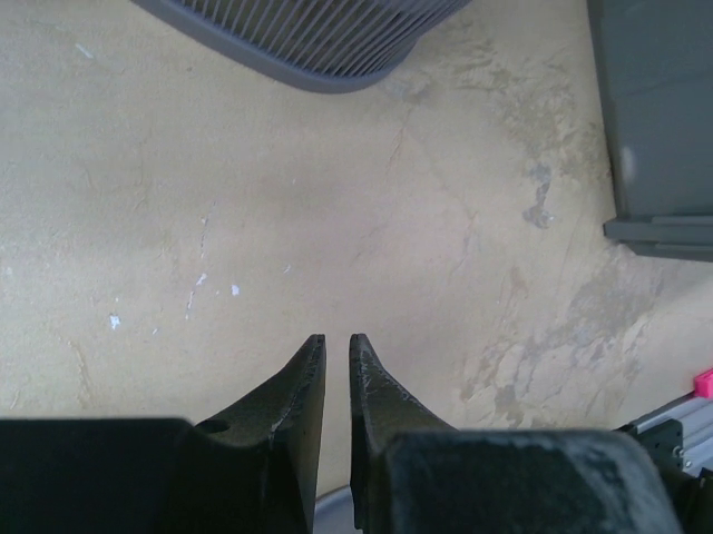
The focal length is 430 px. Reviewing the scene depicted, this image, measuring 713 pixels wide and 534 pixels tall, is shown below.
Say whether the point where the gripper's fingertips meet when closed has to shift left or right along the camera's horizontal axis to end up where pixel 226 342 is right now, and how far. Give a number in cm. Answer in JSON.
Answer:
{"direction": "left", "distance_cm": 8.0}

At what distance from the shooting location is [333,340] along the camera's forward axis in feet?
1.03

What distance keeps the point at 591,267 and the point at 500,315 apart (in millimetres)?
121

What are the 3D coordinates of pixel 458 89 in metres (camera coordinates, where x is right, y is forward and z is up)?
(0.076, 0.340, 0.143)

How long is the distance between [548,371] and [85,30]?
1.448 ft

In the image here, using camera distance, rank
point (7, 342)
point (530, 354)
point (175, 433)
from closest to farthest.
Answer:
point (175, 433) → point (7, 342) → point (530, 354)

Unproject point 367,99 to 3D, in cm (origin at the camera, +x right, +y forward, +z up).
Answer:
(0.4, 30.8, 12.2)

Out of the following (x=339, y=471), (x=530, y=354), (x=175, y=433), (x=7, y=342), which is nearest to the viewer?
(x=175, y=433)

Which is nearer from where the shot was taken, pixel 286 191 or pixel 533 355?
pixel 286 191

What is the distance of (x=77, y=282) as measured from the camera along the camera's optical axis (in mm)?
243

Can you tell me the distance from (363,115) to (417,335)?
17.2cm

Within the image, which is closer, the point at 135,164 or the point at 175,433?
the point at 175,433

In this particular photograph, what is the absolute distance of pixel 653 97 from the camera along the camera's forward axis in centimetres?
36.1

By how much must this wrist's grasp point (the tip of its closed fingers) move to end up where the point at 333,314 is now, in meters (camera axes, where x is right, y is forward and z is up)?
(-0.012, 0.165, -0.007)

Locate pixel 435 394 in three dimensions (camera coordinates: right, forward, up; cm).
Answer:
(6.1, 36.0, -10.3)

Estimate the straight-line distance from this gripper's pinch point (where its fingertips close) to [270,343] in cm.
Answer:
15.9

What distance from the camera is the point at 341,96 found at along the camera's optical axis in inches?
11.79

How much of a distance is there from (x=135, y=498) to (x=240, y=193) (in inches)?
10.36

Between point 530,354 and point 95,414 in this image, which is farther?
point 530,354

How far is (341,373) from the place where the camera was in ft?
1.05

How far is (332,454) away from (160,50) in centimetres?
29.3

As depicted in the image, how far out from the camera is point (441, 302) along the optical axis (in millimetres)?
353

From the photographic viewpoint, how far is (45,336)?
0.24 metres

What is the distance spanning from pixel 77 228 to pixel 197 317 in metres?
0.08

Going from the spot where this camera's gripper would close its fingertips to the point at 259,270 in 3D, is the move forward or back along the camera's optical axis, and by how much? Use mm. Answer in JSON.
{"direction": "forward", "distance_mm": 139}

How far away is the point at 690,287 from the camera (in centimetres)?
50.5

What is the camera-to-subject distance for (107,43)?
238mm
